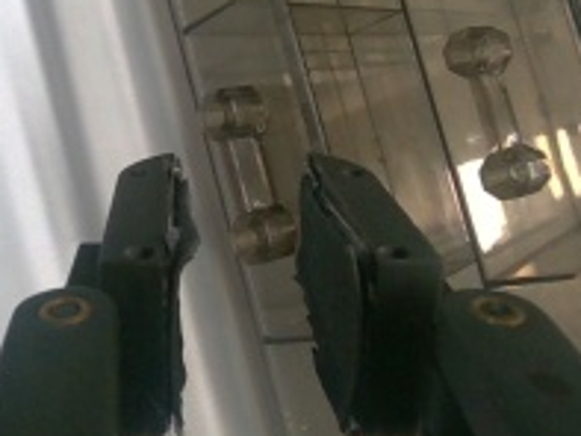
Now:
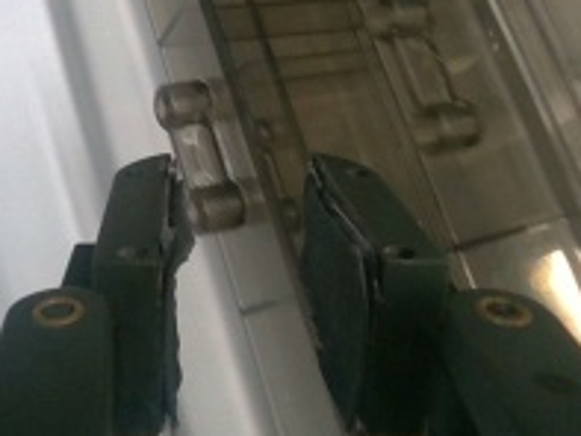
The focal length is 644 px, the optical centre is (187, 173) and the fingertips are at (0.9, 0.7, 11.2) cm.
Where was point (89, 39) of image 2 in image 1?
[61, 2]
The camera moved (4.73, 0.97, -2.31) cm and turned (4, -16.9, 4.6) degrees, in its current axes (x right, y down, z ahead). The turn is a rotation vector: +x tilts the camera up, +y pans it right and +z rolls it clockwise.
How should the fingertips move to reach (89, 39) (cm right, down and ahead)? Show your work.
Same point in image 1: (61, 2)
Lens distortion: small
Corrected for the turn = (61, 2) rotated by (-4, 16.9, -4.6) degrees = (242, 55)
Shift in x = 242 − 89 = 153 px
Pixels from centre = 242 − 187 = 55 px
Depth = (focal length × move right − pixels from centre × move ahead) ÷ shift = (644 × 4.73 − 55 × (-2.31)) ÷ 153 = (3046.12 − (-127.05)) ÷ 153 = 3173.17 ÷ 153 = 20.7 cm
Right of the camera = (x − centre x) × depth ÷ focal length = (89 − 187) × 20.7 ÷ 644 = -3.1 cm
Down from the camera = (y − centre y) × depth ÷ focal length = (39 − 173) × 20.7 ÷ 644 = -4.3 cm
From the fingertips = (right, down, depth) − fingertips = (-3.1, -4.3, 20.7) − (0.9, 0.7, 11.2) = (-4.0, -5.0, 9.5) cm
Between the fingers? no
